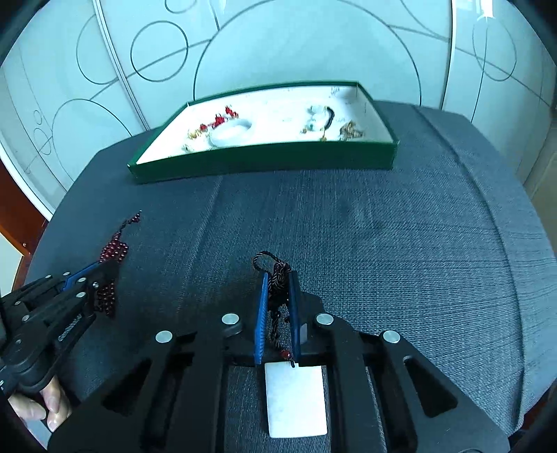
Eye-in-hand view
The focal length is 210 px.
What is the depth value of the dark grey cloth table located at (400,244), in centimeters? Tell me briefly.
Measured from the camera, the dark grey cloth table located at (400,244) is 15.7 cm away.

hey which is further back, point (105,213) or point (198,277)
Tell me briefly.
Seen from the camera, of point (105,213) and point (198,277) the further one is point (105,213).

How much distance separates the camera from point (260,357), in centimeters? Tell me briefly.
Along the camera's viewing axis, point (260,357) is 6.7 cm out.

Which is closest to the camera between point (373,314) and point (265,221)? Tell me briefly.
Of point (373,314) and point (265,221), the shallower in depth is point (373,314).

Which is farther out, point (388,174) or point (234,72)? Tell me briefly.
Seen from the camera, of point (388,174) and point (234,72) the further one is point (234,72).

